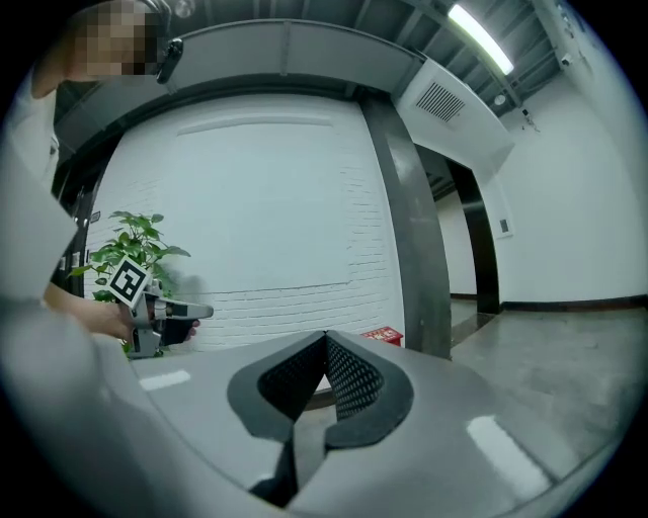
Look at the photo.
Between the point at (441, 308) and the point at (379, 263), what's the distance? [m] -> About 0.66 m
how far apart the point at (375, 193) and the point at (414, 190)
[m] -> About 0.36 m
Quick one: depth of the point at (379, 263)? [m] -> About 1.24 m
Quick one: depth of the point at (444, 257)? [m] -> About 1.12 m
